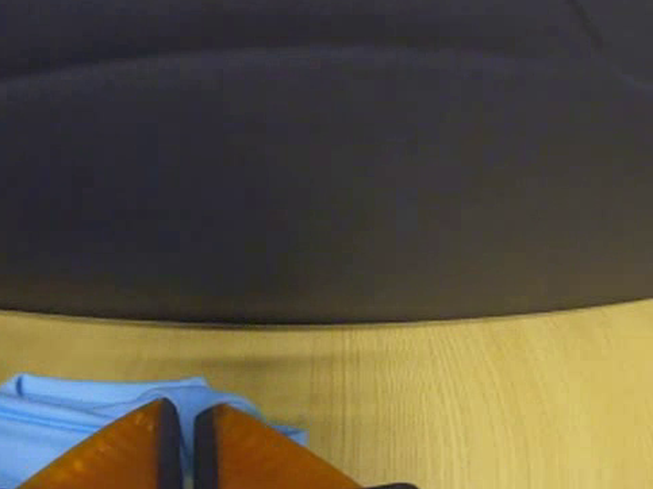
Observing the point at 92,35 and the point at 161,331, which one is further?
the point at 161,331

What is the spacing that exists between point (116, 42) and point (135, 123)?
0.147 feet

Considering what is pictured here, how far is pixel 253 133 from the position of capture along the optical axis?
0.171 metres

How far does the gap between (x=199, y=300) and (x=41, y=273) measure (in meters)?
0.121

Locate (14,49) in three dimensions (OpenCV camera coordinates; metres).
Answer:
(-0.121, -0.100, 0.115)

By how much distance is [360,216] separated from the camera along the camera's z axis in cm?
21.6

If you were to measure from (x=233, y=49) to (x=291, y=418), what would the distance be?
0.240 metres

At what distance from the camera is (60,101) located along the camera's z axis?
0.466 ft

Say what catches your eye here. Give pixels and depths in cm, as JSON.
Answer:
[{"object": "booth wall", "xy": [194, 180], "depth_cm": 18.7}]

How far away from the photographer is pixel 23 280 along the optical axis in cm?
24.8

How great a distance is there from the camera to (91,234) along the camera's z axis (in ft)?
0.691

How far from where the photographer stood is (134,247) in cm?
22.5

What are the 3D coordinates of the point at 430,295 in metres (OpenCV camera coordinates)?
(0.080, 0.040, 0.294)

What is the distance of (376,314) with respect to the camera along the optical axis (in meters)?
0.312

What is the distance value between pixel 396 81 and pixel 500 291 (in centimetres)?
21.0

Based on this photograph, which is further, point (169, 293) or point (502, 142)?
point (169, 293)

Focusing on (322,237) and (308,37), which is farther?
(322,237)

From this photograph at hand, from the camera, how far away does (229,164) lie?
0.599ft
